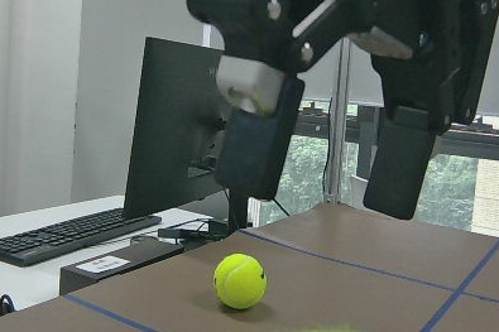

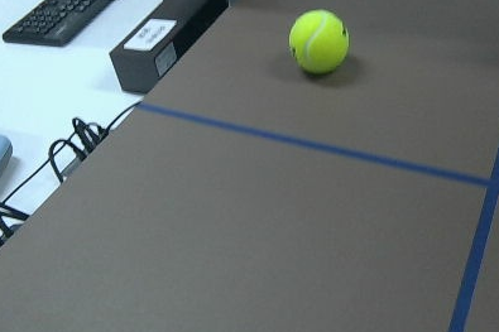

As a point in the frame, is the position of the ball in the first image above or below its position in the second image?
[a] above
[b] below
b
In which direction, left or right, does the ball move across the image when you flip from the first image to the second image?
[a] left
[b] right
b
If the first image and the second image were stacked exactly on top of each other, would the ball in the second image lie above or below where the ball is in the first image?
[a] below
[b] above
b
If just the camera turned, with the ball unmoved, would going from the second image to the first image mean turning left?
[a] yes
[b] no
b
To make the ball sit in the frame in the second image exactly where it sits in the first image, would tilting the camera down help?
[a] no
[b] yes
a
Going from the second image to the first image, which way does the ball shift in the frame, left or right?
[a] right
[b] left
b
